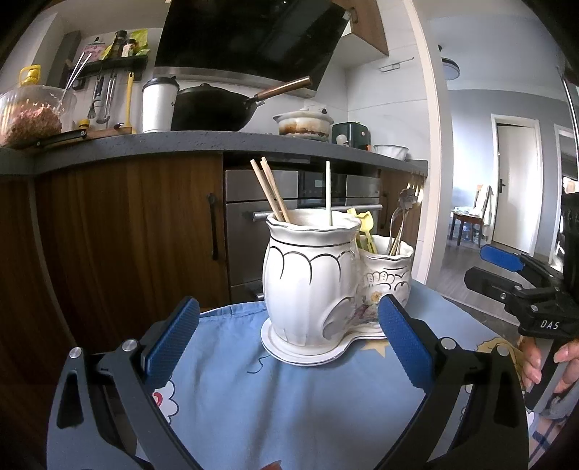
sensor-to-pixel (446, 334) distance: 9.0 inches
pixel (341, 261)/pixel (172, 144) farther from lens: pixel (172, 144)
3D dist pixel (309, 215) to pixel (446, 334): 9.9 inches
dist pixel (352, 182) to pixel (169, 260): 23.2 inches
